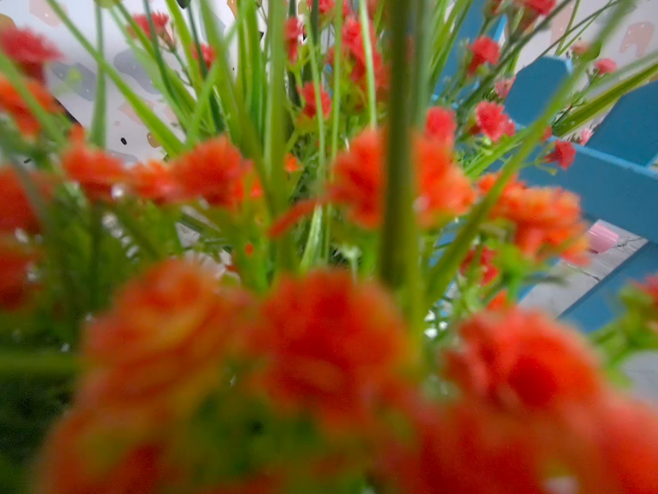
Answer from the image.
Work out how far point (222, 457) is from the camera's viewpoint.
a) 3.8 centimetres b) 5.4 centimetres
a) 3.8 centimetres

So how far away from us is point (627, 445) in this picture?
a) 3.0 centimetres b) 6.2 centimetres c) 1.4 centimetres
a) 3.0 centimetres

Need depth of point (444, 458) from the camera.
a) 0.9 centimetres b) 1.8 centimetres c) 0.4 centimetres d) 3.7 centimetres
d) 3.7 centimetres

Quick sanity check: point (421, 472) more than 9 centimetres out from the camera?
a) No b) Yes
a) No

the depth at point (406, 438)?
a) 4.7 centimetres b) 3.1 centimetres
b) 3.1 centimetres

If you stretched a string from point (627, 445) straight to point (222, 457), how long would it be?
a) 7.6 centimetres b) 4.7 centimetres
b) 4.7 centimetres

